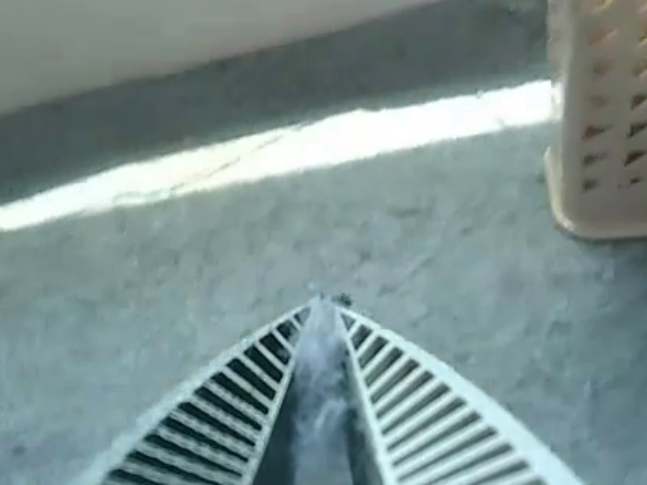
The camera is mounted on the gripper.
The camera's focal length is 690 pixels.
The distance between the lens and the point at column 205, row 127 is 449 mm.
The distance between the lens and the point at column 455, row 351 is 292 mm.
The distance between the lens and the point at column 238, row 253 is 361 mm.
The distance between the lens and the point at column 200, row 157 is 427 mm.
